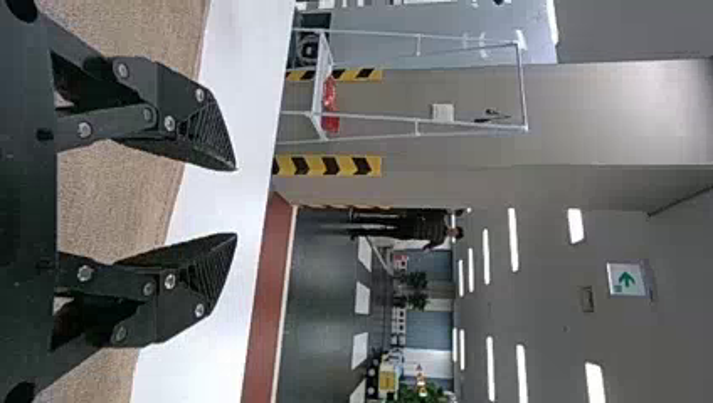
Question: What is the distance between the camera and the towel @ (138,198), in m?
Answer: approximately 0.264 m

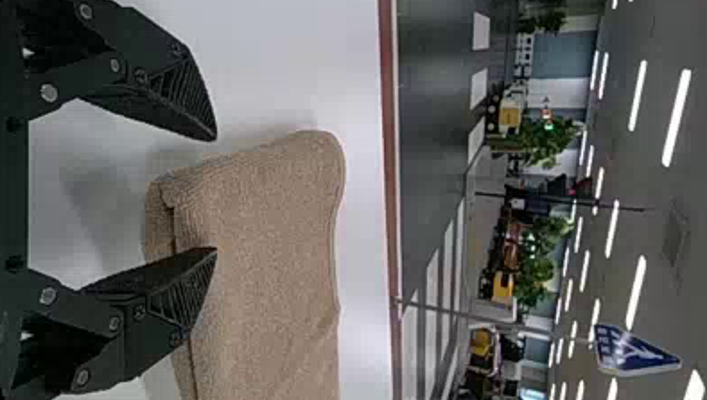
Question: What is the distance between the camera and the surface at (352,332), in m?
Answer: approximately 0.495 m

